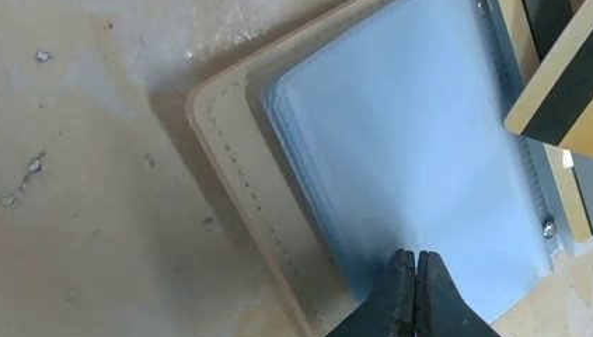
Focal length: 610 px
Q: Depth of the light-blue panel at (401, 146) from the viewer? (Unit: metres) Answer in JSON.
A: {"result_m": 0.141}
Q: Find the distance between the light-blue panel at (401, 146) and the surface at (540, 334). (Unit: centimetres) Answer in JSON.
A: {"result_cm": 9.5}
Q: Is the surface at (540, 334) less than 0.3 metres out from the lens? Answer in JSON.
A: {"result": true}
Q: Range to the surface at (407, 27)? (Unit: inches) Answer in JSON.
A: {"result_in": 5.4}
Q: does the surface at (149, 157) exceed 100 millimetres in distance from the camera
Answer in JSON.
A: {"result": true}
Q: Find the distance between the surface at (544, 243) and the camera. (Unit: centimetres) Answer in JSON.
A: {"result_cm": 16.8}
